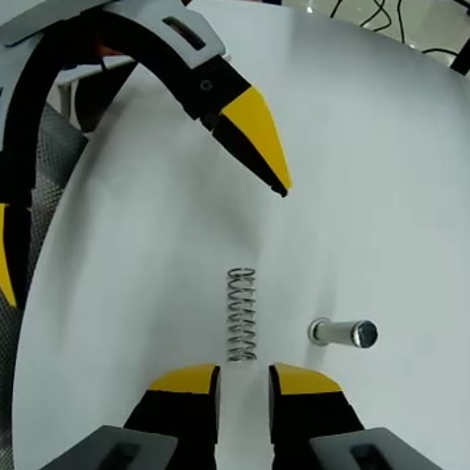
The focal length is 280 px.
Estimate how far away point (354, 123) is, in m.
0.199
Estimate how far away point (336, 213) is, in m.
0.173
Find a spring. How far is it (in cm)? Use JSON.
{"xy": [240, 277], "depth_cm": 16.0}
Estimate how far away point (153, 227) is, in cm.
16.8
